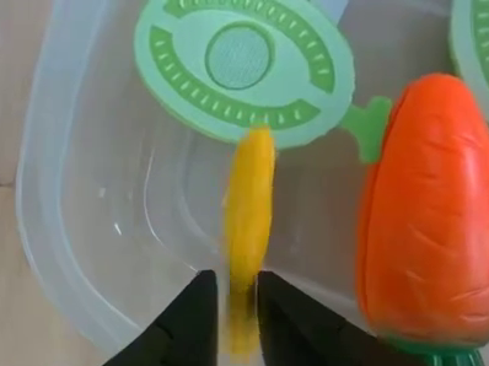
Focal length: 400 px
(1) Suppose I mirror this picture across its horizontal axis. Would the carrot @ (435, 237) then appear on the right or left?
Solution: right
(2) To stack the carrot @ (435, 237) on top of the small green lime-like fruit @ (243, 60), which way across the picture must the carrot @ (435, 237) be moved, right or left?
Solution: left
